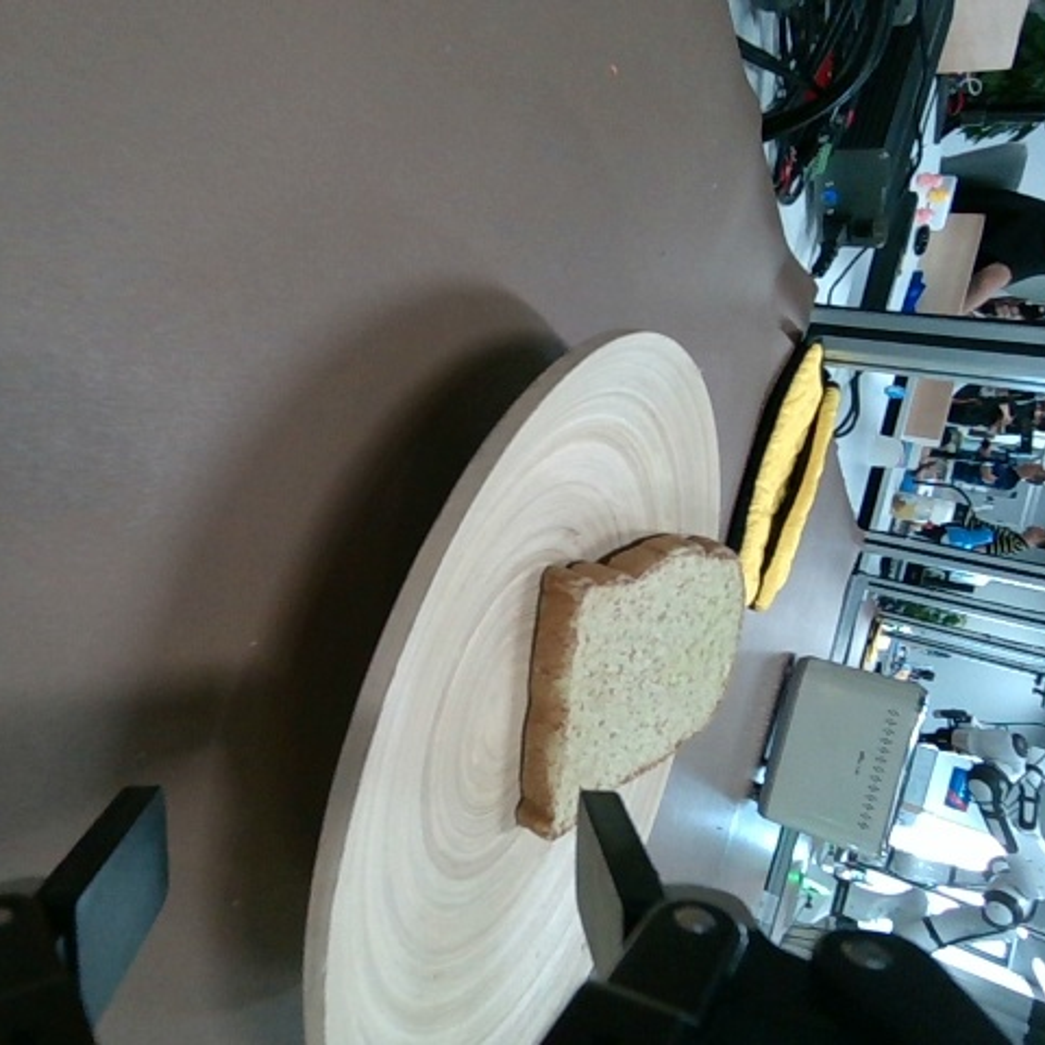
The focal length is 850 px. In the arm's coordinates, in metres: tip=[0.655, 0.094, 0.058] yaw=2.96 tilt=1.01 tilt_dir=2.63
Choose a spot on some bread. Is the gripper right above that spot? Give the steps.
Bread: at (636, 641)
Spot straight below the gripper: (156, 749)
Offset right in the picture: about 0.217 m
Offset up in the picture: about -0.059 m, after correcting for the viewing angle (in raw pixels, the point is above the landing spot)
Picture right, in the arm's axes = (cos(yaw), sin(yaw)) = (cos(2.96), sin(2.96)) = (-0.984, 0.181)
Picture up, in the arm's axes = (-sin(yaw), cos(yaw)) = (-0.181, -0.984)
Move = offset right * picture right + offset up * picture up = 0.217 * (-0.984, 0.181) + (-0.059) * (-0.181, -0.984) = (-0.203, 0.097) m
New position = tip + move = (0.655, 0.094) + (-0.203, 0.097) = (0.452, 0.191) m
Distance to move = sqrt((-0.203)^2 + 0.097^2) = 0.225 m
Lined up (within 0.02 m)? 0.225 >= 0.02, so no
